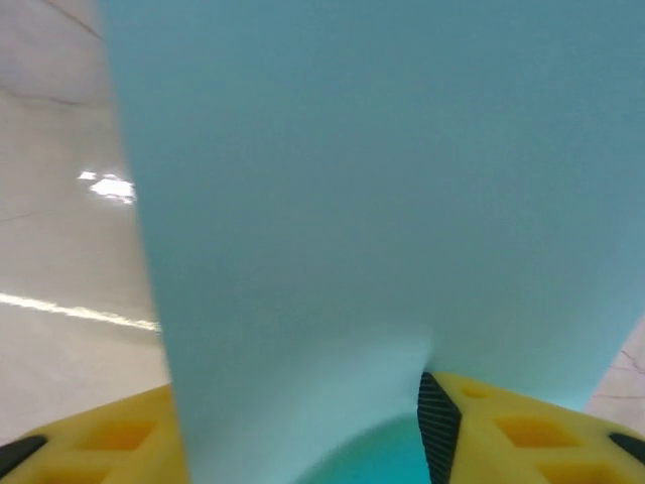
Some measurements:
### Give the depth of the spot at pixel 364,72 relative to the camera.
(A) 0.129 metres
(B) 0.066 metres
B

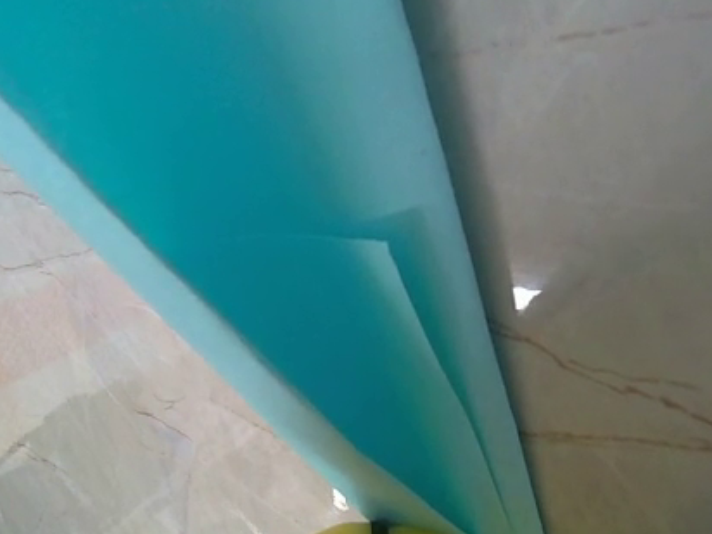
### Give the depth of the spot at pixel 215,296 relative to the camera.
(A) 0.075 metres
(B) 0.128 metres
A

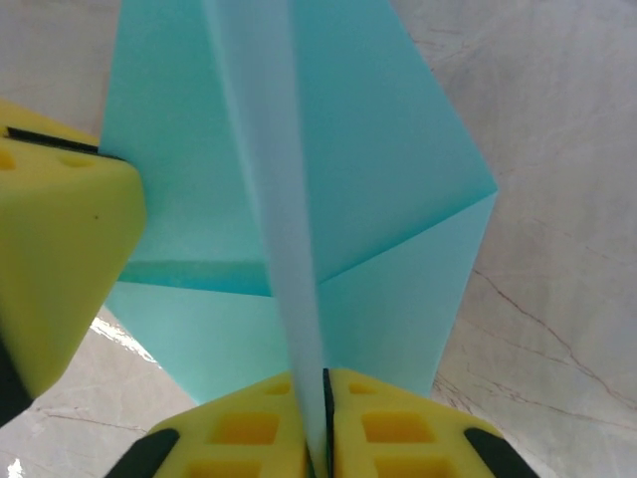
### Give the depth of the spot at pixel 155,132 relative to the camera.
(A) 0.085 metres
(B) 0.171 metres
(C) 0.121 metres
A

